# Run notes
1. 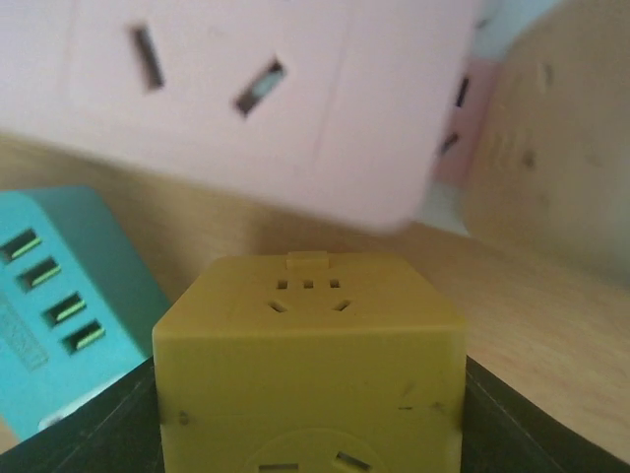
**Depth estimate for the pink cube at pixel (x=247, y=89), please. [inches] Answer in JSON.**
{"answer_in": 1.7}

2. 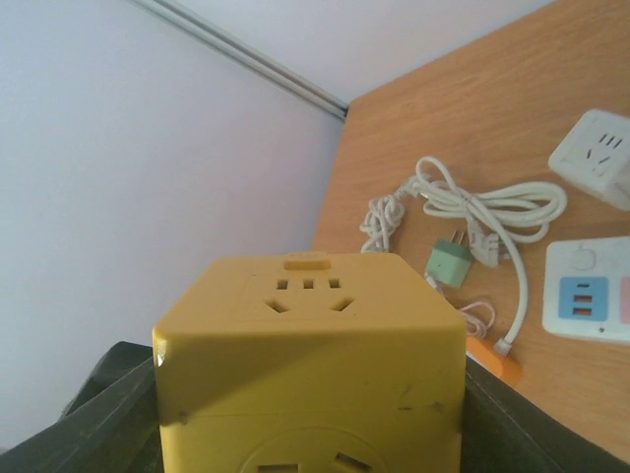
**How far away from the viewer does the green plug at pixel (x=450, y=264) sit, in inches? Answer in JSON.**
{"answer_in": 16.7}

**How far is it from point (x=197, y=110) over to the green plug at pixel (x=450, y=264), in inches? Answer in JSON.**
{"answer_in": 20.1}

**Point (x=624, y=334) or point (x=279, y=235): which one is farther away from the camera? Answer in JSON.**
{"answer": "point (x=279, y=235)"}

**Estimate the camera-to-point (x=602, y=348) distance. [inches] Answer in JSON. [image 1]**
{"answer_in": 5.7}

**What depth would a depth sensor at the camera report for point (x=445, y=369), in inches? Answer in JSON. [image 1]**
{"answer_in": 2.7}

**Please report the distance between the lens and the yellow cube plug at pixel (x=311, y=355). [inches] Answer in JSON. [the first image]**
{"answer_in": 2.7}

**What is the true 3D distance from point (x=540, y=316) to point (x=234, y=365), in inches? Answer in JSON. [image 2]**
{"answer_in": 14.3}

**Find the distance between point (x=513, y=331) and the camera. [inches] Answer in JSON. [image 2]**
{"answer_in": 14.0}

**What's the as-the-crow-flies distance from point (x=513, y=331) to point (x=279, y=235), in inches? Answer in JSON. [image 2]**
{"answer_in": 19.2}

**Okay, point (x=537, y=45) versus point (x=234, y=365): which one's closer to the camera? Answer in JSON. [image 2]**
{"answer": "point (x=234, y=365)"}

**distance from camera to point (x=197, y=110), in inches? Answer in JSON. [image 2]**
{"answer_in": 27.0}

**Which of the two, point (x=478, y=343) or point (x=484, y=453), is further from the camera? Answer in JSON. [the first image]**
{"answer": "point (x=478, y=343)"}

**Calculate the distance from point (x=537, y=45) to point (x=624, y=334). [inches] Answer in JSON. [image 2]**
{"answer_in": 13.5}

